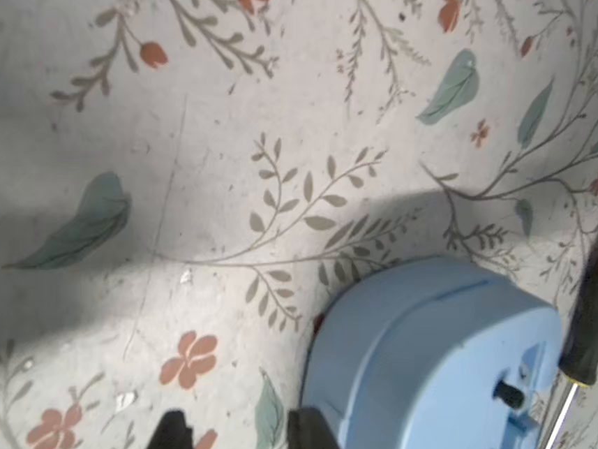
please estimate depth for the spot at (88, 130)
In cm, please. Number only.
9.2
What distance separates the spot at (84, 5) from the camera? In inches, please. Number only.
3.3
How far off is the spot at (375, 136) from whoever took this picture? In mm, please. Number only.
149
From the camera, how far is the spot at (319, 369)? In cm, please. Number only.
15.4
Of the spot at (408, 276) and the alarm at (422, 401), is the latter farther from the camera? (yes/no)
no
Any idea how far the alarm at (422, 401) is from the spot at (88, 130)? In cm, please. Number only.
10.5
